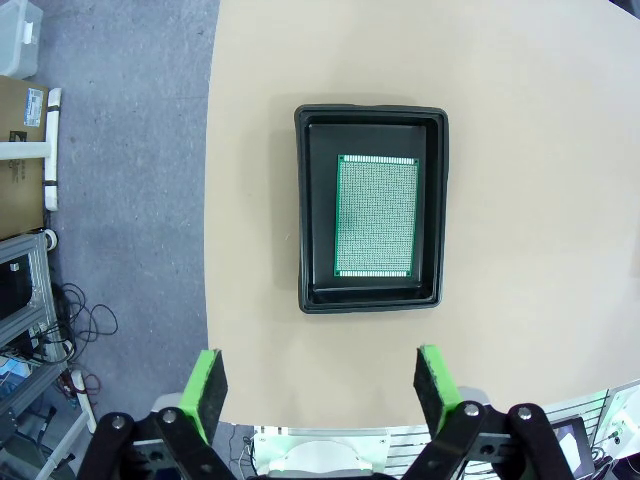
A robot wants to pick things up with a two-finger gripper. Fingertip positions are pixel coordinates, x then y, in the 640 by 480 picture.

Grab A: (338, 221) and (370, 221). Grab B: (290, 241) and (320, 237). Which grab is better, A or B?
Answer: B

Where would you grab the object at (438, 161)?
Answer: [[286, 198], [321, 193]]

